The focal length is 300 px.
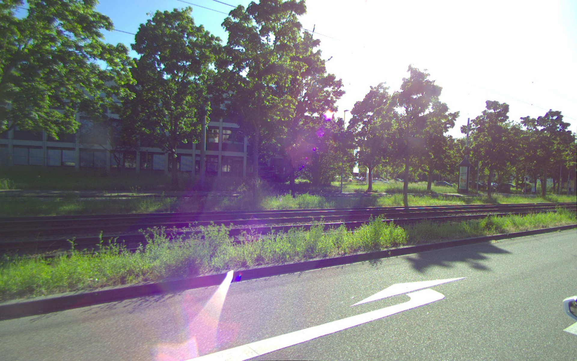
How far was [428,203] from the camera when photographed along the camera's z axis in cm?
1927

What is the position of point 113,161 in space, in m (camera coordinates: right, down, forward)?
(-23.69, -2.72, 39.46)

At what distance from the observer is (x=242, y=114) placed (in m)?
15.5

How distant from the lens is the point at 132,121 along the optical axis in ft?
72.2

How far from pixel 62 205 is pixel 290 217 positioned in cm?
826

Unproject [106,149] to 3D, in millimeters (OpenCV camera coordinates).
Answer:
(-24347, -4167, 39060)

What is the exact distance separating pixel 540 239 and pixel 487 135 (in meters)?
23.0

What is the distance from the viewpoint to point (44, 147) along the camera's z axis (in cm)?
3745

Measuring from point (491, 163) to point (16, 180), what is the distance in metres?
39.3

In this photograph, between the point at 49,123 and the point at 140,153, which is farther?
the point at 140,153

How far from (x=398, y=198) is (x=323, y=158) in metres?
21.2

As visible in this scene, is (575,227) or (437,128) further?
(437,128)

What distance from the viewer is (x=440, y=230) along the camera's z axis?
26.2ft

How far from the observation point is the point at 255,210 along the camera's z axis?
518 inches

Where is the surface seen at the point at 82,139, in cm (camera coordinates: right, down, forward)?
(-2414, -477, 3428)

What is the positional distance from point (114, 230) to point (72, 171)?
29485 mm

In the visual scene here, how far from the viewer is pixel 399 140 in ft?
63.8

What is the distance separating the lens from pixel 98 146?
3886cm

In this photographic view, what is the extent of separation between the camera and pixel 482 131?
95.0 ft

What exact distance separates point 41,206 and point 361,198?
48.7 ft

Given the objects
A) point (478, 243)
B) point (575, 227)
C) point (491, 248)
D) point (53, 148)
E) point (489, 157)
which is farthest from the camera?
point (53, 148)

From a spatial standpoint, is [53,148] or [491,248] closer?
[491,248]

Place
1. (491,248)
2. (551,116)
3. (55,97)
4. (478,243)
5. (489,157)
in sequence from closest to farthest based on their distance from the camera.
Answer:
(491,248)
(478,243)
(55,97)
(489,157)
(551,116)
